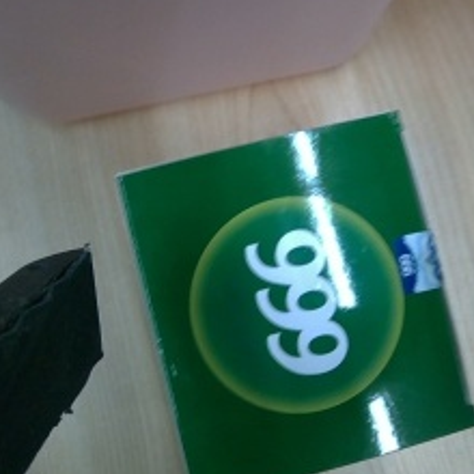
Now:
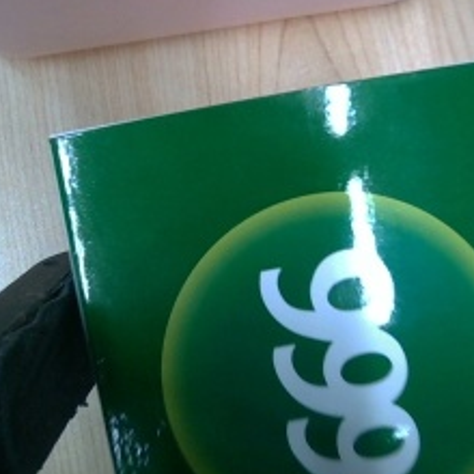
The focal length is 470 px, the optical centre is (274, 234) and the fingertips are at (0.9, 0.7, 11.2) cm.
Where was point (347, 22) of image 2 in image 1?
[299, 83]
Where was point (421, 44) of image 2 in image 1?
[353, 95]
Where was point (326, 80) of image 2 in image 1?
[285, 127]
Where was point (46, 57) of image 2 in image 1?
[77, 121]
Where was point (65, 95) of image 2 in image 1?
[92, 148]
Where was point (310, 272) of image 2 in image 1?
[275, 244]
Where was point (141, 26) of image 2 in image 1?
[149, 96]
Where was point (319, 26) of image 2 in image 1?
[278, 88]
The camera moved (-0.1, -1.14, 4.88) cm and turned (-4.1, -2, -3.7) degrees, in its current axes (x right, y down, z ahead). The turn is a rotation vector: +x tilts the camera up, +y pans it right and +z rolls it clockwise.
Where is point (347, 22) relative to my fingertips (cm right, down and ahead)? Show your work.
Match in image 1: (299, 83)
Lens distortion: small
Corrected for the turn = (299, 83) rotated by (4.1, 2, 3.7) degrees = (327, 47)
Disparity in y = 47 - 22 = 25 px
Pixels from centre = 47 - 234 = -187 px
Depth = (focal length × move down - pixels from centre × move ahead) / disparity = (470 × (-1.14) - (-187) × 4.88) / 25 = (-535.8 - (-912.56)) / 25 = 376.76 / 25 = 15.1 cm
Right of the camera = (x - centre x) × depth / focal length = (347 - 274) × 15.1 / 470 = 2.3 cm
Down from the camera = (y - centre y) × depth / focal length = (22 - 234) × 15.1 / 470 = -6.8 cm
Offset = (right, down, depth) - fingertips = (2.3, -6.8, 15.1) - (0.9, 0.7, 11.2) = (1.4, -7.5, 3.9) cm
Is that point where the fingertips would close? no
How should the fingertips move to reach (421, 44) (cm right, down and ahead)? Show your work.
Match in image 1: (353, 95)
Lens distortion: small
Corrected for the turn = (353, 95) rotated by (4.1, 2, 3.7) degrees = (382, 63)
Disparity in x = 382 - 421 = -39 px
Pixels from centre = 382 - 274 = 108 px
Depth = (focal length × move right - pixels from centre × move ahead) / disparity = (470 × (-0.1) - 108 × 4.88) / (-39) = (-47 - 527.04) / (-39) = -574.04 / (-39) = 14.7 cm
Right of the camera = (x - centre x) × depth / focal length = (421 - 274) × 14.7 / 470 = 4.6 cm
Down from the camera = (y - centre y) × depth / focal length = (44 - 234) × 14.7 / 470 = -5.9 cm
Offset = (right, down, depth) - fingertips = (4.6, -5.9, 14.7) - (0.9, 0.7, 11.2) = (3.7, -6.6, 3.5) cm
Is that point where the fingertips would close? no
